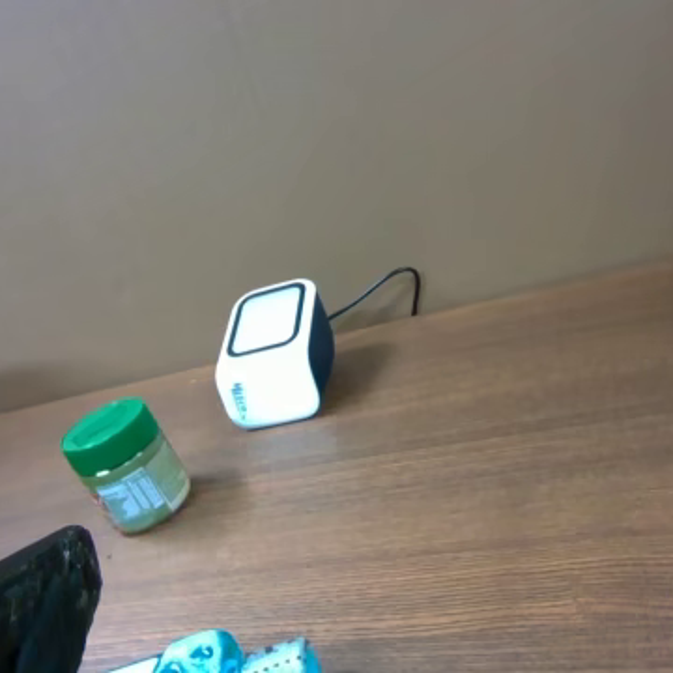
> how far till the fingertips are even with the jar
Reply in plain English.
The forward offset of the jar from the gripper's fingertips along the tool axis is 0.281 metres.
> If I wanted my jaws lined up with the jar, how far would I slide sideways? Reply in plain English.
The left/right displacement of the jar relative to the tool tip is 0.195 metres to the left.
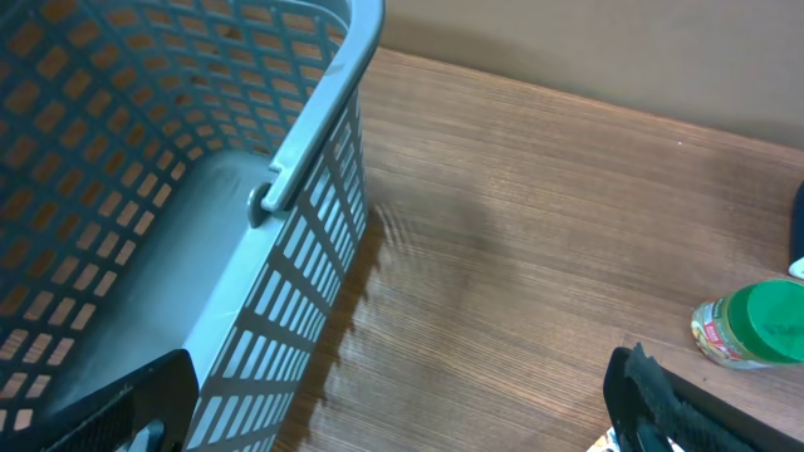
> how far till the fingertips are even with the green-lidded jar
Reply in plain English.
The forward offset of the green-lidded jar from the gripper's fingertips along the tool axis is 0.190 metres.
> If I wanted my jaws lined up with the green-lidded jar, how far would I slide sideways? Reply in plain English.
The left/right displacement of the green-lidded jar relative to the tool tip is 0.282 metres to the right.
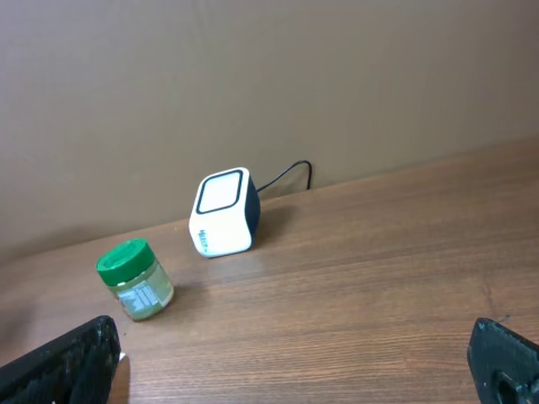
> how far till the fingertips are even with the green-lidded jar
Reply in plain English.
The forward offset of the green-lidded jar from the gripper's fingertips along the tool axis is 0.281 metres.
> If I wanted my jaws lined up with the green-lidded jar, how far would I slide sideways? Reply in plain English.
The left/right displacement of the green-lidded jar relative to the tool tip is 0.193 metres to the left.
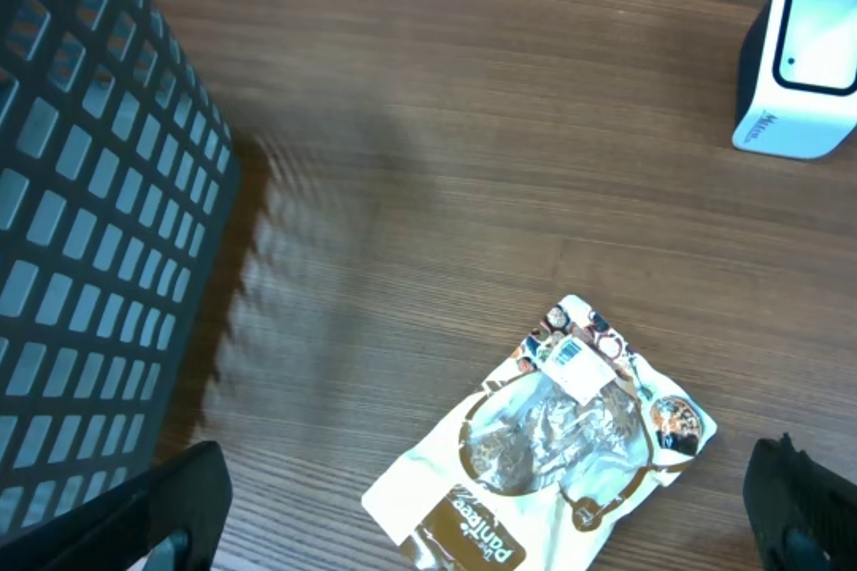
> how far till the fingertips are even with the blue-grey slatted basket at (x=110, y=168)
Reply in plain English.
The forward offset of the blue-grey slatted basket from the gripper's fingertips along the tool axis is 0.212 metres.
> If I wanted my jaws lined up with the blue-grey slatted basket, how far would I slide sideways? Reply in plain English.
The left/right displacement of the blue-grey slatted basket relative to the tool tip is 0.211 metres to the left.
